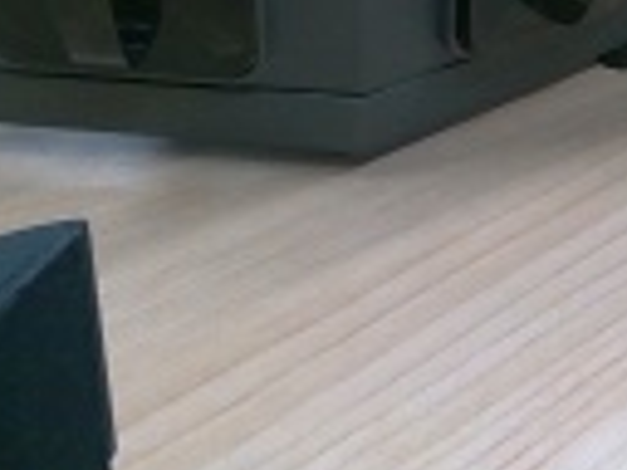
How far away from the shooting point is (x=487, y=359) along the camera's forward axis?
30.6 cm

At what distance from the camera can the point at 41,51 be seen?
38.0cm

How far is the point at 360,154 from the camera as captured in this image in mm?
390

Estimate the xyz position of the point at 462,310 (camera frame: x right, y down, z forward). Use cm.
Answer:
(4.6, 2.3, 32.4)

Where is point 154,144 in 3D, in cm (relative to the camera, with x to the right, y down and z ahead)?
(-5.7, -3.4, 41.1)

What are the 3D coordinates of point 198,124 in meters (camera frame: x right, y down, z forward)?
(-0.039, -0.040, 0.393)

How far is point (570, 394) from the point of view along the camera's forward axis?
0.963 feet

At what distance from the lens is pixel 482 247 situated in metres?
0.349

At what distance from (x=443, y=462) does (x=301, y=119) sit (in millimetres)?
151

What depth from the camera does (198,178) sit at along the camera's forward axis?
0.391 meters

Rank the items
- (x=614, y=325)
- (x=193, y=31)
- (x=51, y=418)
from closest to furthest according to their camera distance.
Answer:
(x=51, y=418) < (x=614, y=325) < (x=193, y=31)

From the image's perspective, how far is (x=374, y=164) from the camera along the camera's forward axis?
394mm

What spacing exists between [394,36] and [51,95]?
0.123m

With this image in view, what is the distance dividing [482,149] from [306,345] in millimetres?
123

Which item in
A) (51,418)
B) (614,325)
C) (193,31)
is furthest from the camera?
(193,31)

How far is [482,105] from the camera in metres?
0.414

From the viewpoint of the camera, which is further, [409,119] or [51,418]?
[409,119]

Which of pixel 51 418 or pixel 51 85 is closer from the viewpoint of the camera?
pixel 51 418

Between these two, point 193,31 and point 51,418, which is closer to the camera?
point 51,418

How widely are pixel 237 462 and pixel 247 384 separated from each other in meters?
0.029

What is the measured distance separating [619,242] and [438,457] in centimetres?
11.4

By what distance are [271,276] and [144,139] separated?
9.9 centimetres

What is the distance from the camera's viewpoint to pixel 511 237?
35.4 centimetres
